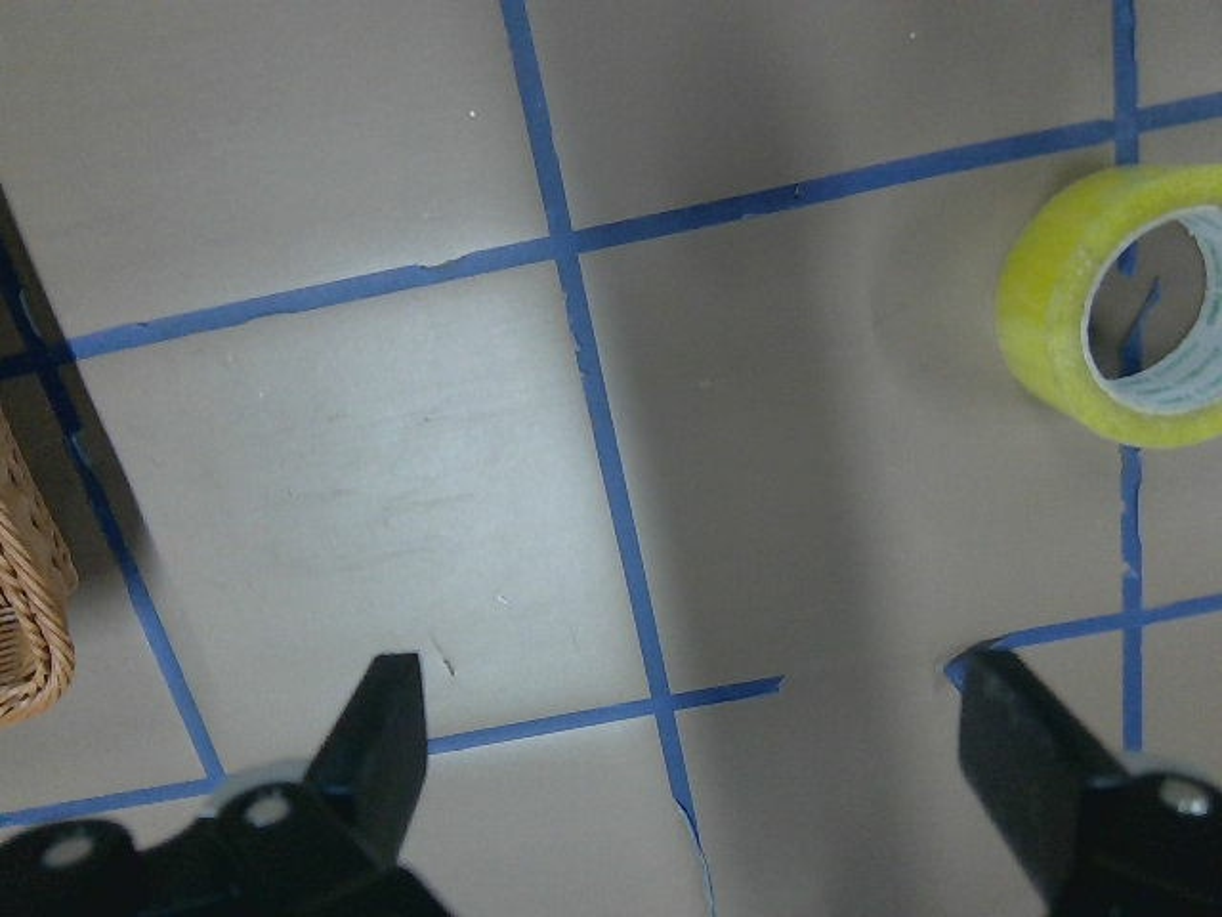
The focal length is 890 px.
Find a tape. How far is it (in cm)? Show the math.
Location: (1165, 405)
Edges: (1109, 169), (1109, 438)
Apparent size = 438 - 169 = 269 px
Physical size ~ 10.8 cm
Depth = focal length * physical size / apparent size = 890 * 10.8 / 269 = 35.7 cm
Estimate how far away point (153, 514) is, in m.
0.416
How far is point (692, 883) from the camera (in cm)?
49.2
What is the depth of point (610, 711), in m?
0.455
